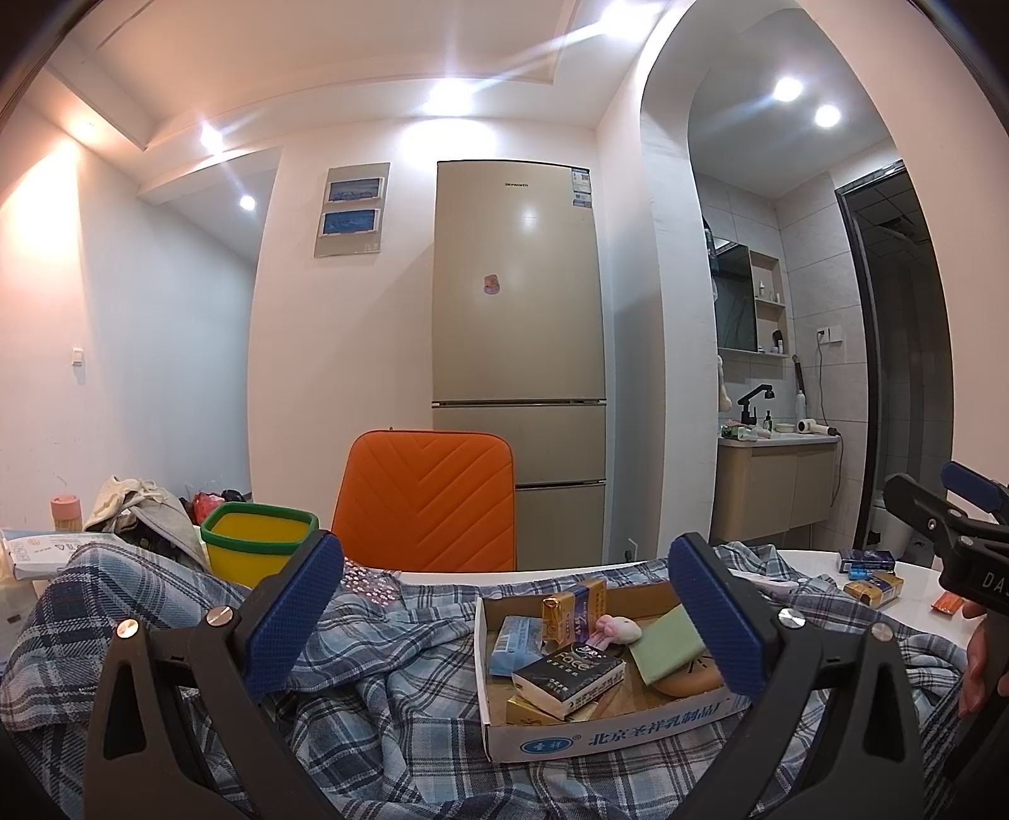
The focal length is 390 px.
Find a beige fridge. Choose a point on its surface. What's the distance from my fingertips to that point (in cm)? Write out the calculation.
Where the fingertips would meet: pixel (502, 522), depth ≈ 13.1 cm
Beige fridge: pixel (520, 374), depth ≈ 112.1 cm
Ahead = object depth - fingertip depth = 112.1 - 13.1 = 99.0 cm
Right of the fingertips ≈ 5.2 cm
Down from the fingertips ≈ -17.1 cm
Straight-line distance = sqrt(ahead^2 + right^2 + down^2) = sqrt(99.0^2 + 5.2^2 + (-17.1)^2) = 100.6 cm
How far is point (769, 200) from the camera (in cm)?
175.8
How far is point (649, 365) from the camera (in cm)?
136.6
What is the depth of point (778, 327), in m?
1.742
